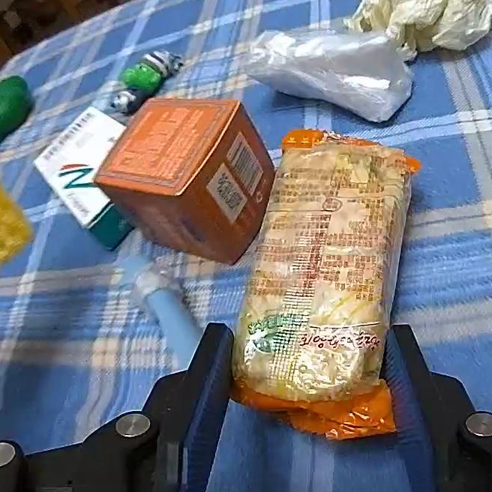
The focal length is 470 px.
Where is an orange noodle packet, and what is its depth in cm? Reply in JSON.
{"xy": [331, 265], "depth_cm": 12.4}
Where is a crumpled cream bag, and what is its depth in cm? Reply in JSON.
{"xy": [425, 3], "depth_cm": 19.1}
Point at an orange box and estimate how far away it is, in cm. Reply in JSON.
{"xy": [189, 172], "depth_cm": 14.4}
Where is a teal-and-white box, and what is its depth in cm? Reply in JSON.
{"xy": [80, 168], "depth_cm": 20.7}
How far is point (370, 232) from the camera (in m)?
0.129
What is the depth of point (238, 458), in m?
0.127
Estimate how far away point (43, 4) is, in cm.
118.3
